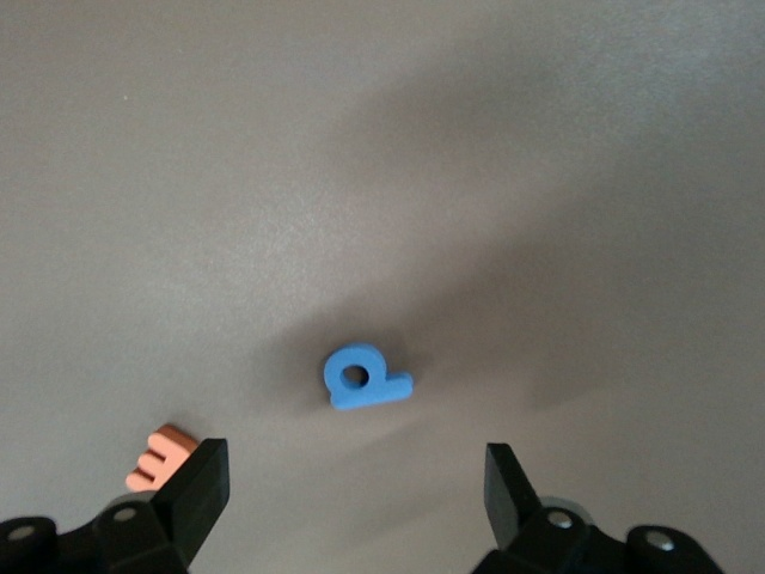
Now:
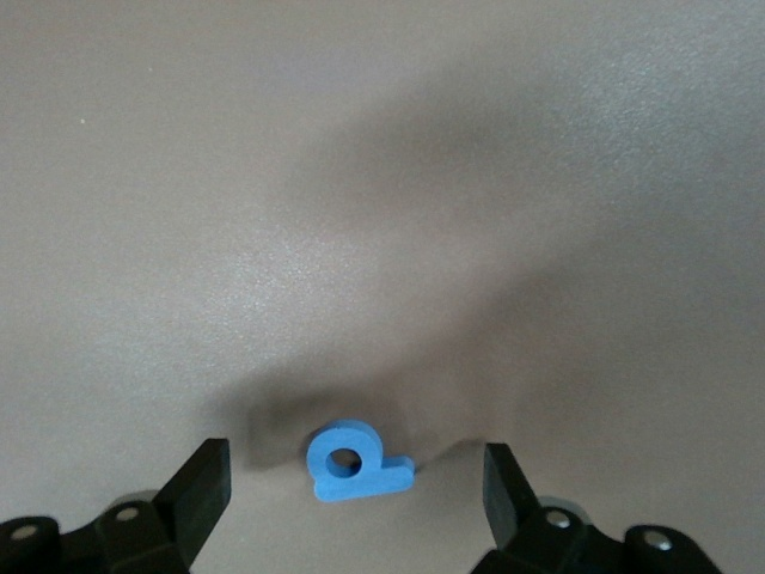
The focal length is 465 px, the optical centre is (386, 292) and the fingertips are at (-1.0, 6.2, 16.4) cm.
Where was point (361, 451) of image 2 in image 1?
[368, 367]
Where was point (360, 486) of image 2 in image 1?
[368, 395]
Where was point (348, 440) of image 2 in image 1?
[357, 358]
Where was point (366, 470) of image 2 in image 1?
[372, 383]
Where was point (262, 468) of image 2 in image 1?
[285, 386]
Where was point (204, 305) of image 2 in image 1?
[234, 252]
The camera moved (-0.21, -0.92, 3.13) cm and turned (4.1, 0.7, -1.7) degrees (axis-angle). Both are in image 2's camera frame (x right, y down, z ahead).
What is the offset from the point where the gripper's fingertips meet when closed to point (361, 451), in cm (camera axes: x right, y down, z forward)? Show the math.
Match in image 1: (368, 367)
Lens distortion: small
Without the rotation = (368, 367) rotated by (-4.1, -0.7, 1.7) degrees = (359, 401)
Parallax in y = 401 - 451 = -50 px
Pixels from centre = 401 - 292 = 109 px
Depth = (focal length * move down - pixels from centre * move ahead) / parallax = (465 * (-0.92) - 109 * 3.13) / (-50) = (-427.8 - 341.17) / (-50) = -768.97 / (-50) = 15.4 cm
Right of the camera = (x - centre x) * depth / focal length = (361 - 386) * 15.4 / 465 = -0.8 cm
Down from the camera = (y - centre y) * depth / focal length = (451 - 292) * 15.4 / 465 = 5.3 cm
Offset = (right, down, depth) - fingertips = (-0.8, 5.3, 15.4) - (-1.0, 6.2, 16.4) = (0.2, -0.9, -1.0) cm
Between the fingers? maybe
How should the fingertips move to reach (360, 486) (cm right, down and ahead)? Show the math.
Match in image 1: (368, 395)
Lens distortion: small
Without the rotation = (368, 395) rotated by (-4.1, -0.7, 1.7) degrees = (358, 430)
Parallax in y = 430 - 486 = -56 px
Pixels from centre = 430 - 292 = 138 px
Depth = (focal length * move down - pixels from centre * move ahead) / parallax = (465 * (-0.92) - 138 * 3.13) / (-56) = (-427.8 - 431.94) / (-56) = -859.74 / (-56) = 15.4 cm
Right of the camera = (x - centre x) * depth / focal length = (360 - 386) * 15.4 / 465 = -0.9 cm
Down from the camera = (y - centre y) * depth / focal length = (486 - 292) * 15.4 / 465 = 6.4 cm
Offset = (right, down, depth) - fingertips = (-0.9, 6.4, 15.4) - (-1.0, 6.2, 16.4) = (0.1, 0.2, -1.0) cm
Between the fingers? yes
